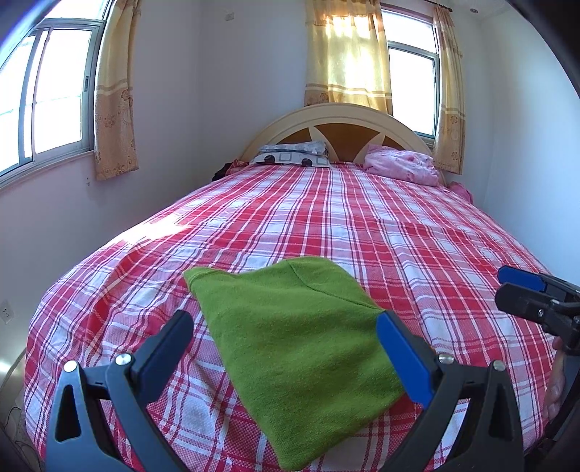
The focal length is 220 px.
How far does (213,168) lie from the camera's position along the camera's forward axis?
199.8cm

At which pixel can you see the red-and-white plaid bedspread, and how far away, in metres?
(363, 225), 0.577 metres

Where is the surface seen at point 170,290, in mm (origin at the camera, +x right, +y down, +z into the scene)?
(-189, 71, 333)

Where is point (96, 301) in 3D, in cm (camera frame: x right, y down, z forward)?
(-31.2, 9.1, 26.5)

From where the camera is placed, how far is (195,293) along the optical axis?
0.280 m

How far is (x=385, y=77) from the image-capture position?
1319mm

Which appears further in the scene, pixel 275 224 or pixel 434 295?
pixel 275 224

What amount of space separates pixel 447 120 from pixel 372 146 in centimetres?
80.0

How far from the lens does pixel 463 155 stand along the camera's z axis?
4.501 feet

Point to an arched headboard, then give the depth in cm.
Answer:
(341, 116), 156.1 cm

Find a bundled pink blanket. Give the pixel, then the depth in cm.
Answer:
(402, 165), 129.6 cm

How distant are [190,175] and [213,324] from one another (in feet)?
6.403

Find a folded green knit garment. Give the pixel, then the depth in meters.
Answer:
[290, 338], 0.208 meters

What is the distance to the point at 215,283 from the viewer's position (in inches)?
11.38

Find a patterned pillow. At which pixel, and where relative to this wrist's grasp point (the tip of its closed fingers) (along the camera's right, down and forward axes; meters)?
(290,156), offset (0.055, -0.691, 1.382)

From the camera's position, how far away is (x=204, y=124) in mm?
1836

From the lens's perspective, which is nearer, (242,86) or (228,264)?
(228,264)

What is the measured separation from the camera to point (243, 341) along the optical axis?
0.200 meters

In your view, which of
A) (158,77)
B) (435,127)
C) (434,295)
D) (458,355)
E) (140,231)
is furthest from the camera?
(435,127)

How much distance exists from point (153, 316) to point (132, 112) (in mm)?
1359

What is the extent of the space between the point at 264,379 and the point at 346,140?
1877 mm

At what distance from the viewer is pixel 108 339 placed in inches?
8.72
